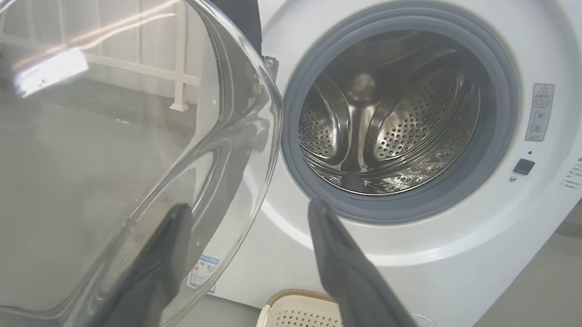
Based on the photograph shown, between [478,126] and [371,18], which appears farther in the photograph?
[478,126]

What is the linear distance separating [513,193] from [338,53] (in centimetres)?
35.0

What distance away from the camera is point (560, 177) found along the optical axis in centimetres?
46.1

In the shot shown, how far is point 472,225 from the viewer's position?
52.5cm

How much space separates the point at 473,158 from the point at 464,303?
0.287 meters

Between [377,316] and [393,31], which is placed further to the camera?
[393,31]

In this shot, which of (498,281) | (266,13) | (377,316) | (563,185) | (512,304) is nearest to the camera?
(377,316)

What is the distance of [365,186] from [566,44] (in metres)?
0.319

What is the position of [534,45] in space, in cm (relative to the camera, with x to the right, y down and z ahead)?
(30.7, -14.9, 41.0)

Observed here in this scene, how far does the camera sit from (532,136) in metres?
0.458

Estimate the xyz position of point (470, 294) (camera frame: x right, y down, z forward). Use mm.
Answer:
(327, 240, 567)

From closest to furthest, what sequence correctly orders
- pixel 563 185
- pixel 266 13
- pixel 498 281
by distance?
pixel 266 13
pixel 563 185
pixel 498 281

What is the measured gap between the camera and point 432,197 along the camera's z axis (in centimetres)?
51.7

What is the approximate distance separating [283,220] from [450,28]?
14.75 inches

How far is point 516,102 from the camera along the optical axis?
43.8 centimetres

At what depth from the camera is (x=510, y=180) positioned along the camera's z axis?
0.489 metres

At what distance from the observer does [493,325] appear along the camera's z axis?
800 millimetres

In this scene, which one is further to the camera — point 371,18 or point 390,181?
point 390,181

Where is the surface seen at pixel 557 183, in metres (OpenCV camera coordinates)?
(0.385, 0.029, 0.464)

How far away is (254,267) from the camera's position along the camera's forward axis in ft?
1.915

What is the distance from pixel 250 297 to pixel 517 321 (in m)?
0.733

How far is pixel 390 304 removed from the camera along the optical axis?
68mm

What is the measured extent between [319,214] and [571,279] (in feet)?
4.617
